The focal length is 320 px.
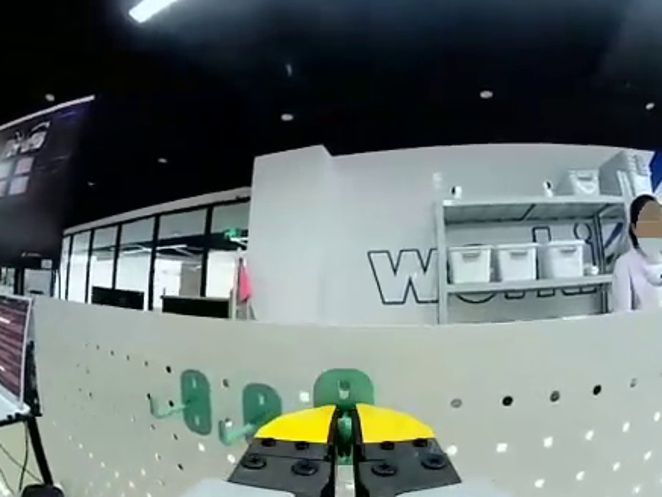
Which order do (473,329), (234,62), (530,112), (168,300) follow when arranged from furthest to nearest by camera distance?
(168,300) > (530,112) > (234,62) > (473,329)

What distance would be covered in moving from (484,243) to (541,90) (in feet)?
4.410

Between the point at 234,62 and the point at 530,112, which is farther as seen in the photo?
the point at 530,112

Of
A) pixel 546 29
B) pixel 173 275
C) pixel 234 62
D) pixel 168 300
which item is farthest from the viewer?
pixel 173 275

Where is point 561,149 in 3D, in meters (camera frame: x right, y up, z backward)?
(2.115, 0.937, -2.303)

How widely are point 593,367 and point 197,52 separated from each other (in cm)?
247.9

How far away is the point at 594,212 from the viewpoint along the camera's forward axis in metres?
1.913

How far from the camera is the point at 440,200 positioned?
198.3cm

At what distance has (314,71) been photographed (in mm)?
2080

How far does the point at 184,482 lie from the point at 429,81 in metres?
2.496

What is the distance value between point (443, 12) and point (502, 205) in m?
1.343

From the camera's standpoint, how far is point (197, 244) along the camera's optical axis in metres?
3.918

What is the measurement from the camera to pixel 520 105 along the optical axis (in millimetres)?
2069

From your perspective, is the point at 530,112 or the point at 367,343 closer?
the point at 367,343

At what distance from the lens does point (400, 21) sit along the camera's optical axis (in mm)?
1596

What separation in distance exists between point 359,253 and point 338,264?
202 mm

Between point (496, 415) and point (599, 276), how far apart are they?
7.683 feet

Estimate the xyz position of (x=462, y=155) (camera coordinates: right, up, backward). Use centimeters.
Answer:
(116.5, 83.5, -260.0)

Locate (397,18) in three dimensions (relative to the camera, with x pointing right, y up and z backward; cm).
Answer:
(39.7, 142.0, -157.7)

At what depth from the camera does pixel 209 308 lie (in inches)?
127.52

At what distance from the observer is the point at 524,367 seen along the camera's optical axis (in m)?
0.124

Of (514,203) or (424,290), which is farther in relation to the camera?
(424,290)

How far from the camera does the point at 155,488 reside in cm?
17.8
